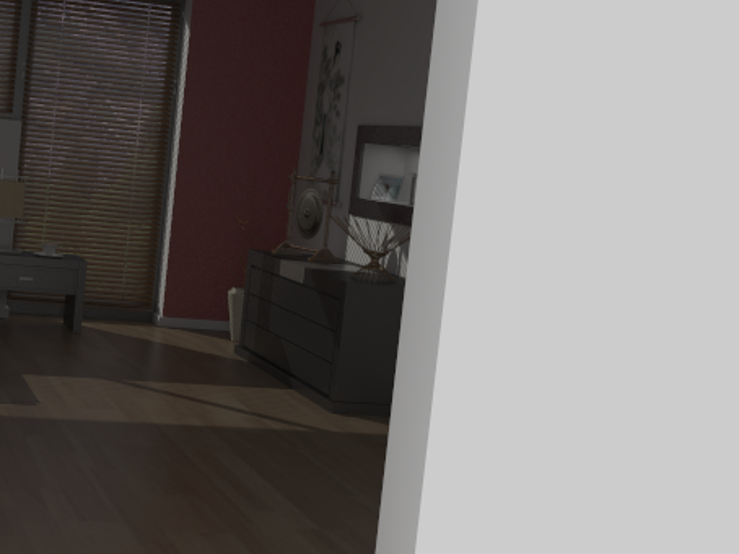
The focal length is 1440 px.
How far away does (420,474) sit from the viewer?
2.80 meters

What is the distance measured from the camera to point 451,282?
276 centimetres

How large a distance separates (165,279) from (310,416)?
9.39 feet

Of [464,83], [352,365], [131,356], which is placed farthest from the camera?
[131,356]

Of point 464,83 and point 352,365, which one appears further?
point 352,365

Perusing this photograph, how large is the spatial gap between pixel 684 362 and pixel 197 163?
642 centimetres

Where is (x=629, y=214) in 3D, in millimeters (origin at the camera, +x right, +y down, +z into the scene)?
(505, -122, 2873)

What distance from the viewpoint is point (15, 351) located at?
24.3 ft

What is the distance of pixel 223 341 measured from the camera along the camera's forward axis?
8.73m

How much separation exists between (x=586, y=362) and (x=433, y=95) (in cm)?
61

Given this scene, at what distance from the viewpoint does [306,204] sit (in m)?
7.94

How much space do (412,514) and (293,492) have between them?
2198mm

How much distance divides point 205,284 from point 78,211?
0.93m

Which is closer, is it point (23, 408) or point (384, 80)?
point (23, 408)

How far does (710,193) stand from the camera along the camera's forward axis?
2931 millimetres

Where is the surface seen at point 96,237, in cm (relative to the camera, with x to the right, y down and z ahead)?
(-173, -25, 908)

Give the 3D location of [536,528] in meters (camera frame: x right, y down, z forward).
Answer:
(0.33, 0.50, 2.88)

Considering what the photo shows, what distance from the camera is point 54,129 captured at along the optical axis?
29.5 feet

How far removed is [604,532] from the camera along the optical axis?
2933 mm

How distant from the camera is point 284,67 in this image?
9.21m

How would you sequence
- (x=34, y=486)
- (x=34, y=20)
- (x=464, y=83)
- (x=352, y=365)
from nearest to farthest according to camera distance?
(x=464, y=83) → (x=34, y=486) → (x=352, y=365) → (x=34, y=20)

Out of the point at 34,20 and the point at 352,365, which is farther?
the point at 34,20

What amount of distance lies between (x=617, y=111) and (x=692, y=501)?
81 centimetres
